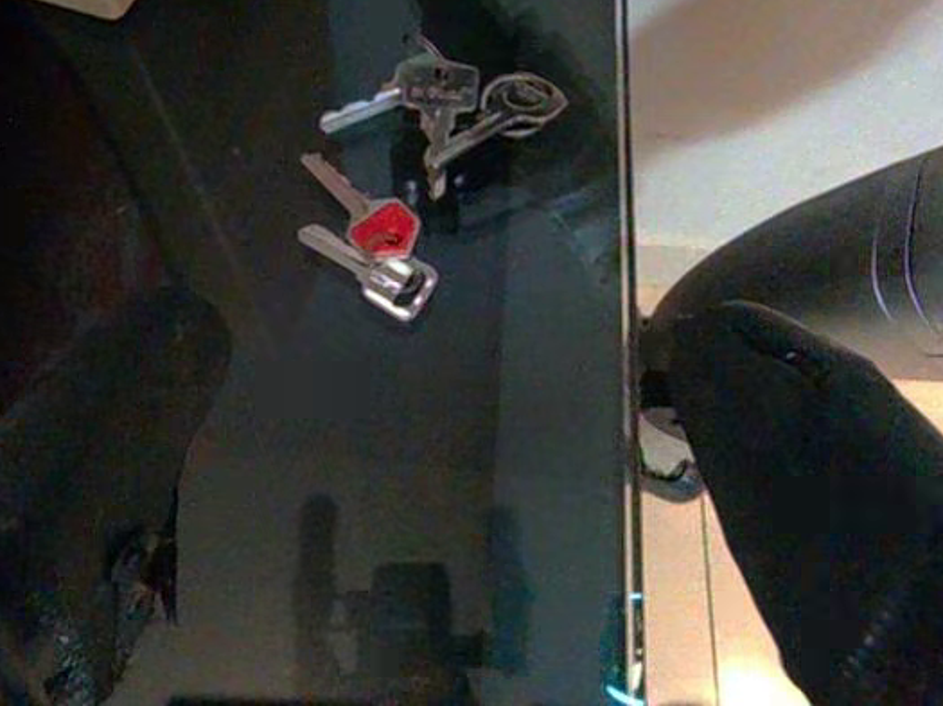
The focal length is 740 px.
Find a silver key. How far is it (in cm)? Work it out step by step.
Pixel: (399, 284)
Endpoints: (298, 235), (429, 300)
Apparent size = sqrt((429 - 298)^2 + (300 - 235)^2) = 146 px
Real size: about 4.6 cm
Depth = focal length * real size / apparent size = 740 * 4.6 / 146 = 23.3 cm
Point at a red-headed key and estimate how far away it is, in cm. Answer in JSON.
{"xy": [383, 229], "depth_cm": 23.4}
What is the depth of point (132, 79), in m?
0.260
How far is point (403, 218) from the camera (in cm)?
23.4
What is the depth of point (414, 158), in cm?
24.5
